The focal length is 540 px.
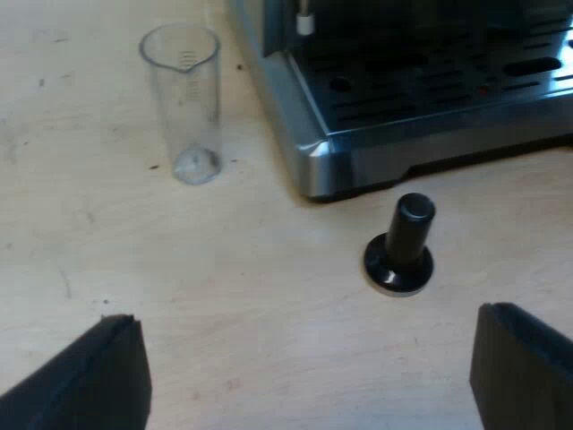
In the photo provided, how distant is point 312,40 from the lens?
1.495 feet

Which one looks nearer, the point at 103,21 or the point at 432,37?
the point at 432,37

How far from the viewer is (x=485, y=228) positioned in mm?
419

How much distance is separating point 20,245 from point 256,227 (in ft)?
0.561

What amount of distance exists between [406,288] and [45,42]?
441 mm

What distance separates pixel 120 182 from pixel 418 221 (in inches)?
9.50

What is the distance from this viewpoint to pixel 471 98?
43.1 centimetres

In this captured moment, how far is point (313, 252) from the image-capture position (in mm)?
400

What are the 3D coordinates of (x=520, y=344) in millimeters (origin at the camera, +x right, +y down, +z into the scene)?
(40, 20, 97)

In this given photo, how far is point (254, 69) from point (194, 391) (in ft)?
0.962

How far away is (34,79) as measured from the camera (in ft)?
1.698

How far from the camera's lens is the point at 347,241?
40.7 centimetres

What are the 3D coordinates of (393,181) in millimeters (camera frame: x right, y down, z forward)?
(82, -39, 447)

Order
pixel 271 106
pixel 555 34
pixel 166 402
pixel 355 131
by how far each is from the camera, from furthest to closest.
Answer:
1. pixel 555 34
2. pixel 271 106
3. pixel 355 131
4. pixel 166 402

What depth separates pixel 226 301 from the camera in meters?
0.371

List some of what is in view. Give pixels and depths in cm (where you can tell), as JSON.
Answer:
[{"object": "tamper", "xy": [401, 246], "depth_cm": 36.0}, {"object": "measuring glass", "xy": [183, 103]}]

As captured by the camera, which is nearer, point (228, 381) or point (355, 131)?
point (228, 381)

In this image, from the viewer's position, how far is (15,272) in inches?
15.02
